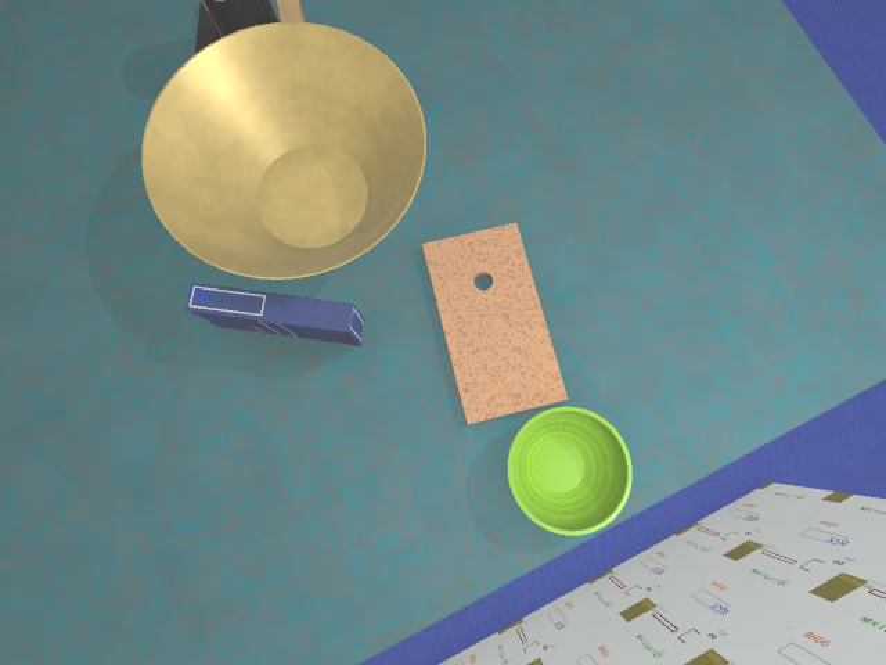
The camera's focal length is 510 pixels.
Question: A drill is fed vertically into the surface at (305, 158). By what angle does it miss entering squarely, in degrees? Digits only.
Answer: 0

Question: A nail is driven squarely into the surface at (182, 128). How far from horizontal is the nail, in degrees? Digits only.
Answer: 32

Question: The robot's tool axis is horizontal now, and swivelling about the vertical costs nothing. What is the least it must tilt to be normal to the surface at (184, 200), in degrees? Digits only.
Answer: 32

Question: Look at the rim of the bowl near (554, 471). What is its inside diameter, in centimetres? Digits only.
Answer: 10.9

